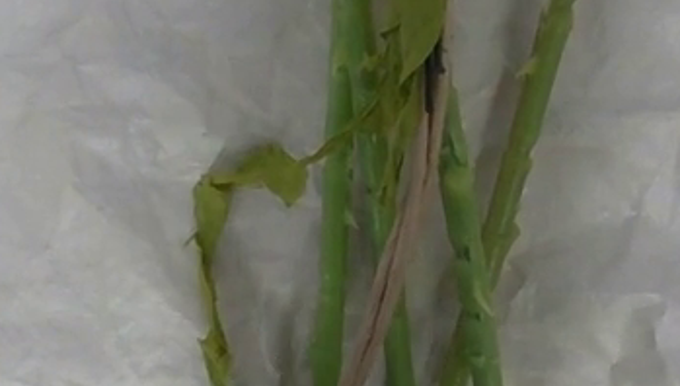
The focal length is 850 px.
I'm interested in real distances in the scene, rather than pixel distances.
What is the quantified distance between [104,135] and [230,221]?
0.086ft

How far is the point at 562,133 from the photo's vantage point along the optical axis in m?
0.138

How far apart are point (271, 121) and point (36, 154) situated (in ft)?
0.140

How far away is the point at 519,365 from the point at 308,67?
2.46 inches

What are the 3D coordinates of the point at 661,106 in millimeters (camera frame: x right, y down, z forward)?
(51, -13, 136)

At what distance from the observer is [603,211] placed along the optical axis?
0.140m

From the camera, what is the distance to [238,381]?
152mm

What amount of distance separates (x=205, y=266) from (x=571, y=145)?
65 mm

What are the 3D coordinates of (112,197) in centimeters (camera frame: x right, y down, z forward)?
(-4.0, 0.1, 14.9)

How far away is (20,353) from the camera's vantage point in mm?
154

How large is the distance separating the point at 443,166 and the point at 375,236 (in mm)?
16

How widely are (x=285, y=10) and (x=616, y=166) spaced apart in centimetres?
5.9

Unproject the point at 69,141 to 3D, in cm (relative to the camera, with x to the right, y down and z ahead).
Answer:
(-4.7, -0.9, 14.8)

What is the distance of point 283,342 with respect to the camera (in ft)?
0.493

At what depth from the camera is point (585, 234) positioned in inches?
5.53

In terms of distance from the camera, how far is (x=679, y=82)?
0.136 metres

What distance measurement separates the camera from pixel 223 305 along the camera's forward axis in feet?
0.492

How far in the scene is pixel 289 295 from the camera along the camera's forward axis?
149 millimetres
